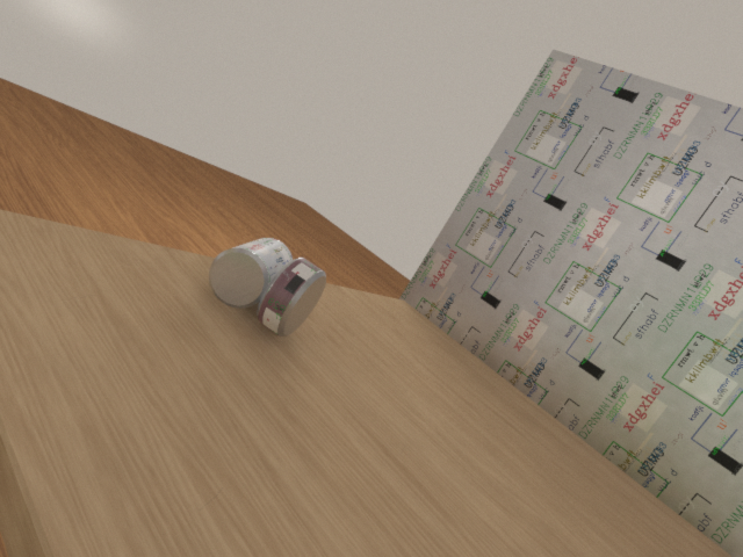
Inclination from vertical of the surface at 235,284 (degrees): 0 degrees
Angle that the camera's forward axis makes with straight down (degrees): 79 degrees
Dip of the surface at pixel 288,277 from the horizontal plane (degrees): 53 degrees
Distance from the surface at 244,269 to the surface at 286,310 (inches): 2.7 inches
